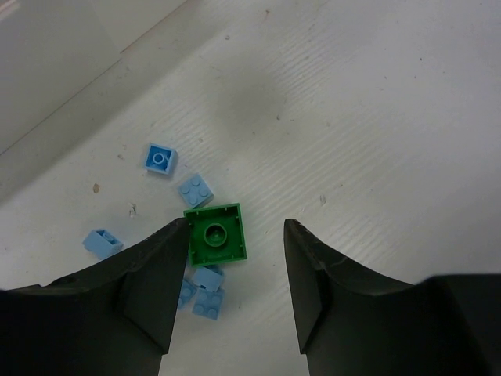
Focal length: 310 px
### Distance the end effector must still advance to draw level with the blue bricks?
[a] 3.6 cm [b] 2.0 cm
a

### Left or right of the claw is the blue bricks?
[a] right [b] left
b

### Which way is the loose green brick from the gripper, left or right?
[a] left [b] right
a

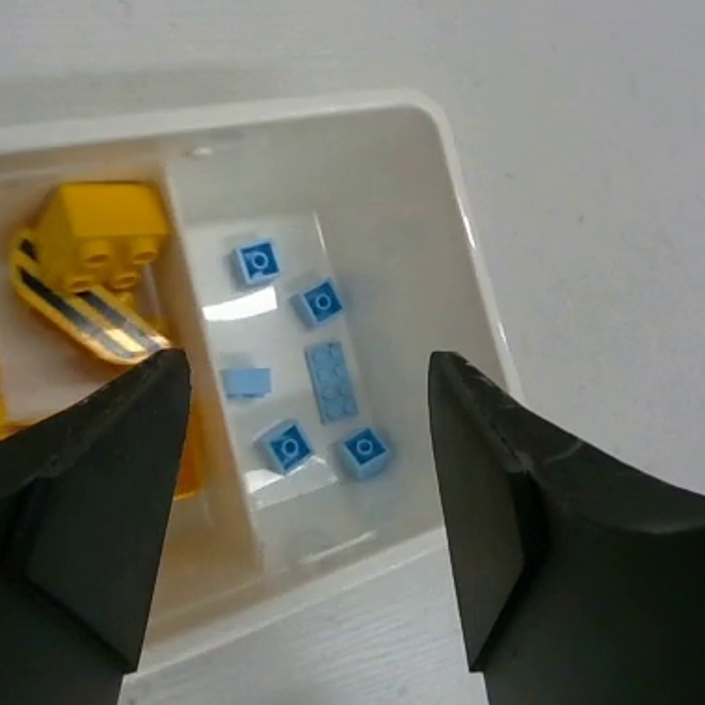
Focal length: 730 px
### Distance the end effector must still advance to draw level with the blue bricks seen at (319, 302)?
[a] 3.2 cm [b] 5.9 cm [c] 10.7 cm [d] 1.8 cm
c

